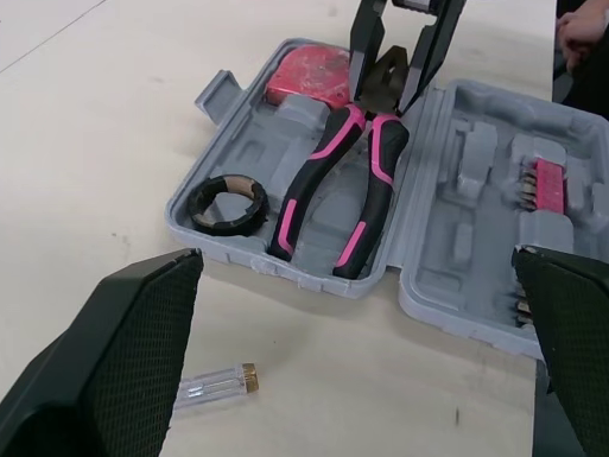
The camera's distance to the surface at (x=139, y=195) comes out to twenty-nine centimetres.
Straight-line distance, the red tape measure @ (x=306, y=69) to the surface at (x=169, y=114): ten centimetres.
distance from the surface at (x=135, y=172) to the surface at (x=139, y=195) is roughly two centimetres
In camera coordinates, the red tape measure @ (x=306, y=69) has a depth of thirty-three centimetres.
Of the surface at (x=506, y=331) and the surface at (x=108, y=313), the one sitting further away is the surface at (x=506, y=331).
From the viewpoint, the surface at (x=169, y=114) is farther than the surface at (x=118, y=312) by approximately twenty-seven centimetres.
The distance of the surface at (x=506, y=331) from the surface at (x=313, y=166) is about thirteen centimetres.
